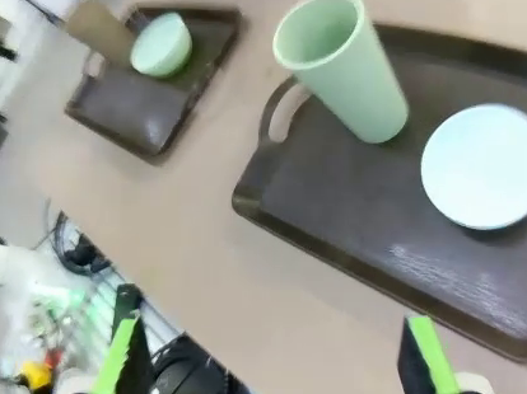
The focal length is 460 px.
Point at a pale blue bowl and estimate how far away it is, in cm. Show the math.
Position in the image: (162, 48)
Endpoints: (139, 71), (185, 25)
Size in the image = √((185 − 139)² + (71 − 25)²) = 65 px
Real size ≈ 10.7 cm
Distance from the camera = focal length × real size ÷ size in the image = 460 × 10.7 ÷ 65 = 75.7 cm
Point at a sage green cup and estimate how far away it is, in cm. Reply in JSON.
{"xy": [365, 97], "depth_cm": 41.5}
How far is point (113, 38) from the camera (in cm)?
79.2
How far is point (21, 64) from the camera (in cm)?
382.5
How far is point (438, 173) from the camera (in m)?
0.387
